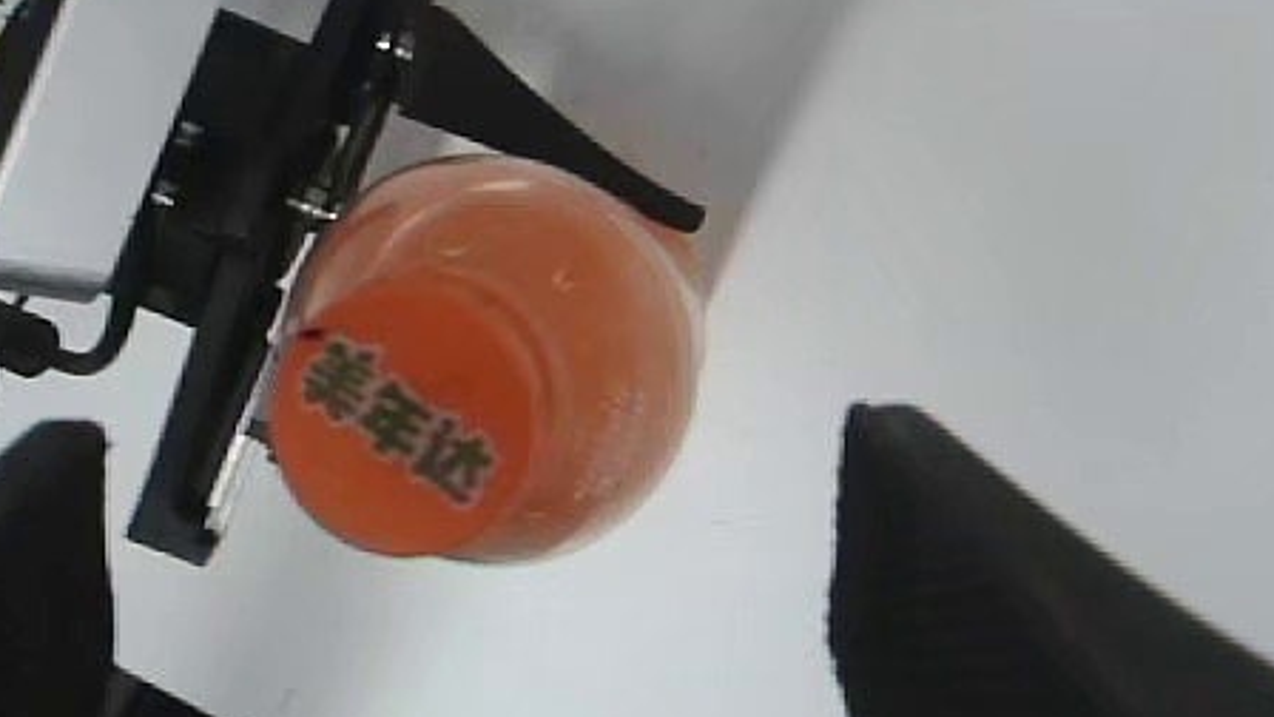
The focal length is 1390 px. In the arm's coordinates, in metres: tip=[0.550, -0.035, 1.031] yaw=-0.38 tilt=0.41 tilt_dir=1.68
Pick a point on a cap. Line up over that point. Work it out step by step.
Cap: at (399, 411)
Going straight down, the gripper lands at: (513, 465)
Error right in the picture ≈ -0.012 m
Error up in the picture ≈ 0.006 m
Picture right, in the arm's axes = (cos(yaw), sin(yaw)) = (cos(-0.38), sin(-0.38)) = (0.929, -0.371)
Picture up, in the arm's axes = (-sin(yaw), cos(yaw)) = (0.371, 0.929)
Move = error right × picture right + error up × picture up = -0.012 × (0.929, -0.371) + 0.006 × (0.371, 0.929) = (-0.009, 0.010) m
Goal = tip + move = (0.550, -0.035) + (-0.009, 0.010) = (0.541, -0.025) m
Distance to move = √((-0.009)² + 0.010²) = 0.013 m
Lined up before moving (within 0.02 m)? 0.013 < 0.02, so yes
